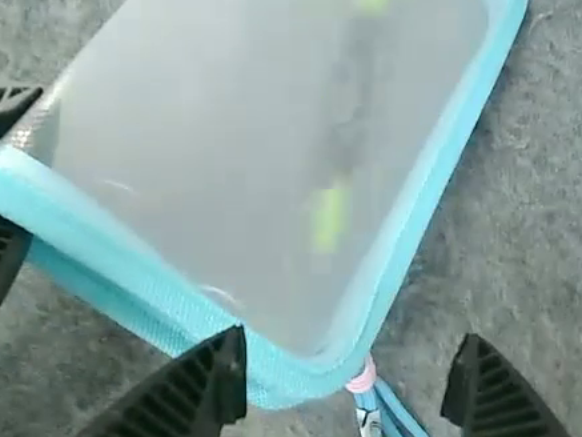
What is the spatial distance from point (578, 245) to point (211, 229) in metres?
0.180

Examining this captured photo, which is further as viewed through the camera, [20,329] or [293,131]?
[20,329]

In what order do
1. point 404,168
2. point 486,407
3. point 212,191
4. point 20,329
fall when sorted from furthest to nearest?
1. point 20,329
2. point 404,168
3. point 212,191
4. point 486,407

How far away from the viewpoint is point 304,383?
0.588ft

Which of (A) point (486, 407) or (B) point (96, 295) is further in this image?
(B) point (96, 295)

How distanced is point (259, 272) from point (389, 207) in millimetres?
54

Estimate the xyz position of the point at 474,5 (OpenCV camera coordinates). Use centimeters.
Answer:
(7.6, -8.7, 25.2)

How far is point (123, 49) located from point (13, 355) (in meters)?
0.153

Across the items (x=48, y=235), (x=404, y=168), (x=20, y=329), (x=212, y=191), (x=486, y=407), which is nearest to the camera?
(x=486, y=407)

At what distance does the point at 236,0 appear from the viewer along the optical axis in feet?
0.660

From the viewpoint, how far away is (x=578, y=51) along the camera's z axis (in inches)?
10.69

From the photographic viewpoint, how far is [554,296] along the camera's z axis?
0.271m

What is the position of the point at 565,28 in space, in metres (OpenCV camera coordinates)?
(0.122, -0.084, 0.271)

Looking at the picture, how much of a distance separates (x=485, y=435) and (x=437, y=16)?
0.188 meters

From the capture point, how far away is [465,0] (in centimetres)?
25.1

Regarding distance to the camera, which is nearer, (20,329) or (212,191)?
(212,191)

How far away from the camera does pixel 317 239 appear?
0.643 feet

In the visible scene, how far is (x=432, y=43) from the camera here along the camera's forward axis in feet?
0.776

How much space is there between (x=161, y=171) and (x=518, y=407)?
119 mm

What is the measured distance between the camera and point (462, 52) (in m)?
0.242

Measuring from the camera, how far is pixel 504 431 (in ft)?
0.312

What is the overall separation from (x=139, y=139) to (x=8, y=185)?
0.129 ft

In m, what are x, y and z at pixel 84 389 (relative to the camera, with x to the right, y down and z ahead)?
(-0.091, 0.075, 0.263)
